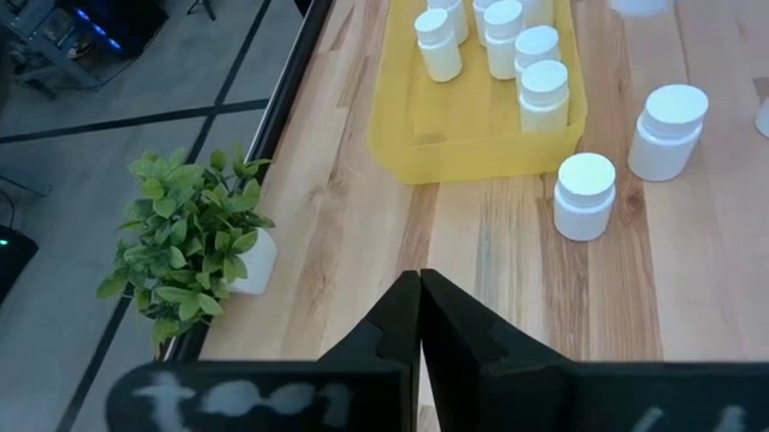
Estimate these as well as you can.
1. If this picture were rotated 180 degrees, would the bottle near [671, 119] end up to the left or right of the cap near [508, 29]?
left
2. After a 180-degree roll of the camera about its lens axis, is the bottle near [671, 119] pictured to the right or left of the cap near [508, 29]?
left
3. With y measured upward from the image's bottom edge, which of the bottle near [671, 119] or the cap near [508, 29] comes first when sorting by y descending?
the cap
